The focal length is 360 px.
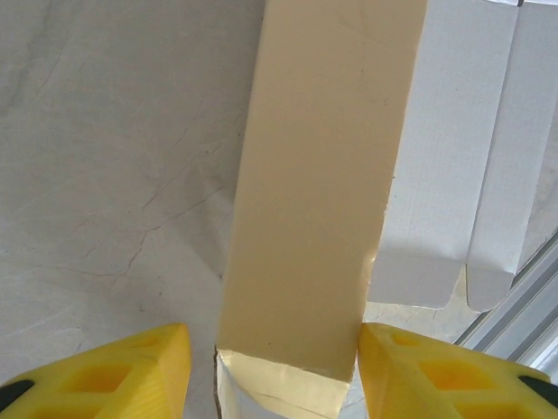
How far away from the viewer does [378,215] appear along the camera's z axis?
0.284 ft

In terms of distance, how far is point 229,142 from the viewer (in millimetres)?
241

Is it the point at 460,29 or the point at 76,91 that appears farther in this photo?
the point at 460,29

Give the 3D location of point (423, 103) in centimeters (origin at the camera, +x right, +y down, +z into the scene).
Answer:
(10.3, -7.6, 25.5)

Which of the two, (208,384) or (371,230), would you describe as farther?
(208,384)

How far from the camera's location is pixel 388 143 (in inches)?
3.33

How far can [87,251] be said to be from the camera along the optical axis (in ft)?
0.774

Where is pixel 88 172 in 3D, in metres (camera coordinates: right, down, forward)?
(-0.126, -0.024, 0.230)

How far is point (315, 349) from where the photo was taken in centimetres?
9.4

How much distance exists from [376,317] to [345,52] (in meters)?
0.228

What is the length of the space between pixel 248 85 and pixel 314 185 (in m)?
0.172

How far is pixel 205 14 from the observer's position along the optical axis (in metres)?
0.229

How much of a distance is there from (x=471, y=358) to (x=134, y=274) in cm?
22.0

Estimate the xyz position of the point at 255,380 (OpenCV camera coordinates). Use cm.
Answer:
(-0.7, 4.8, 9.9)

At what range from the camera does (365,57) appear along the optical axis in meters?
0.083

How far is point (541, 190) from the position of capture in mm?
276

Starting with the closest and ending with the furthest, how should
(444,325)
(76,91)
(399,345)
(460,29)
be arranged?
1. (399,345)
2. (76,91)
3. (460,29)
4. (444,325)

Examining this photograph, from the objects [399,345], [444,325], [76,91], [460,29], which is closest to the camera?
[399,345]

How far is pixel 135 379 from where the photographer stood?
66 mm

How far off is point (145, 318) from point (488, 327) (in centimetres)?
26.1

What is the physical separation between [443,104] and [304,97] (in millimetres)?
211

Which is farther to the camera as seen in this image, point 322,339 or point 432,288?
point 432,288

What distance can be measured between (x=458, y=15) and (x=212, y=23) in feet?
0.566
